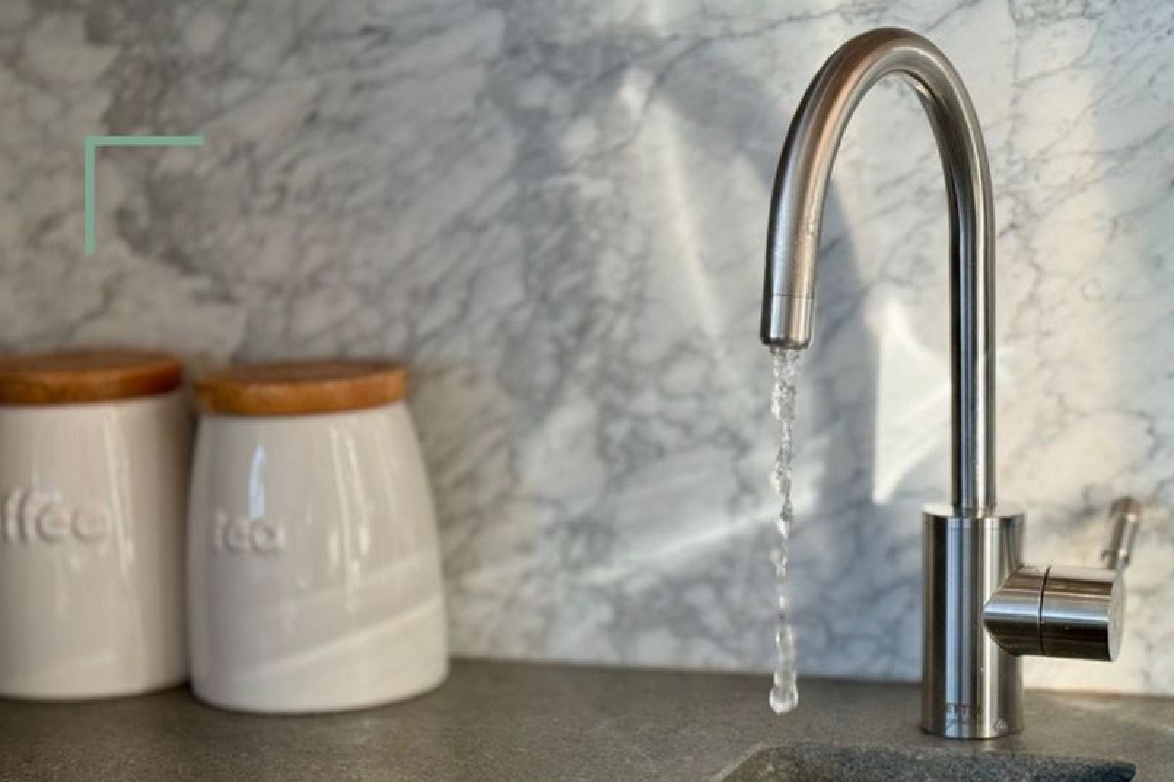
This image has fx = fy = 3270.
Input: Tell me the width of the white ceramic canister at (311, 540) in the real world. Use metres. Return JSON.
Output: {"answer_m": 0.12}
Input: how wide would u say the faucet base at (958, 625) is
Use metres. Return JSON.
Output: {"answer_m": 0.04}
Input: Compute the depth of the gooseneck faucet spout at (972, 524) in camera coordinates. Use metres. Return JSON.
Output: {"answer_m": 1.47}
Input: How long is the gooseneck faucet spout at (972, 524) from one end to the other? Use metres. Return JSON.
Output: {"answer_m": 0.31}
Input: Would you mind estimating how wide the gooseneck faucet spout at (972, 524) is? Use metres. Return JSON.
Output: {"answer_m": 0.10}
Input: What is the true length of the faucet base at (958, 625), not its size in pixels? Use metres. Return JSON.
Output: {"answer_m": 0.10}
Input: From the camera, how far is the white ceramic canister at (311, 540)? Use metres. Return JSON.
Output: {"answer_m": 1.54}
